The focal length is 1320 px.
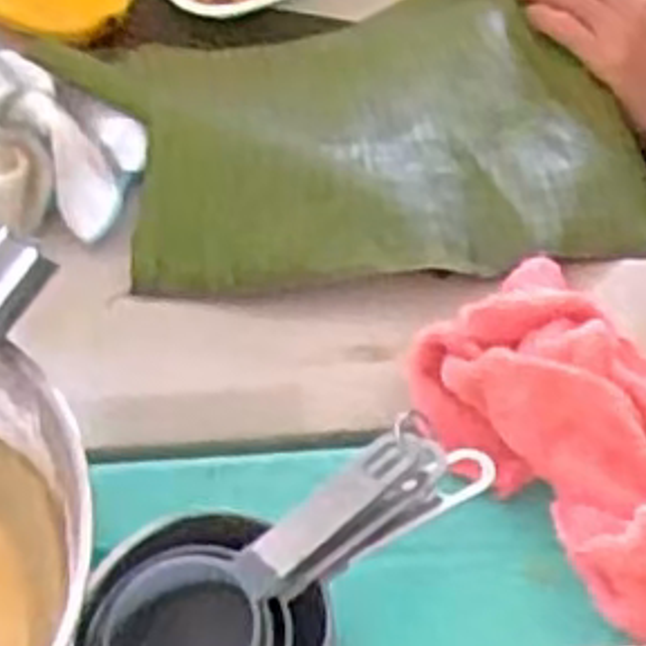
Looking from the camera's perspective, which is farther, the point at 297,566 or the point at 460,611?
the point at 460,611

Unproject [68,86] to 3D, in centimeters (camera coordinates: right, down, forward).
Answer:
(-12.8, -11.9, 66.3)

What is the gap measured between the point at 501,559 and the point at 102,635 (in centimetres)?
15.9

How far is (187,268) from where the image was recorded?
0.612 metres

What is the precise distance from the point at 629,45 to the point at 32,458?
39.7 centimetres

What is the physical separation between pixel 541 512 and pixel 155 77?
31.9cm

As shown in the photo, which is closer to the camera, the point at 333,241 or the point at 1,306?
the point at 1,306

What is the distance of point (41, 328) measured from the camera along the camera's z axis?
2.003 ft

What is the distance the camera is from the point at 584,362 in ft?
1.678

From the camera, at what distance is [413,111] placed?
69.2 cm

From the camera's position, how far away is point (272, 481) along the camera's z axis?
0.561 meters

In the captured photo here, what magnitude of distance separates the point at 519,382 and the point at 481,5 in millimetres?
317

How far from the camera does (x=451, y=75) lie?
2.351ft

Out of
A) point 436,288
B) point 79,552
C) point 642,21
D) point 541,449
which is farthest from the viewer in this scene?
point 642,21

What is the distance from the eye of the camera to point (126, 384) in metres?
0.591

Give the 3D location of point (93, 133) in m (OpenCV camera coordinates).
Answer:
(-0.116, -0.095, 0.663)

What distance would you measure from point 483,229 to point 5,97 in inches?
9.72

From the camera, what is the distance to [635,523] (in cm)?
48.0

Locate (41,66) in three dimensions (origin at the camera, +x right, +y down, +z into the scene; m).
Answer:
(-0.143, -0.130, 0.666)

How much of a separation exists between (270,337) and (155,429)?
0.066 m

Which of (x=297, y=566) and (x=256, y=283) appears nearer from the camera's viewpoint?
(x=297, y=566)

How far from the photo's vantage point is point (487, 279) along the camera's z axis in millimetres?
607

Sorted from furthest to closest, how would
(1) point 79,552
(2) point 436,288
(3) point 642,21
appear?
(3) point 642,21 → (2) point 436,288 → (1) point 79,552
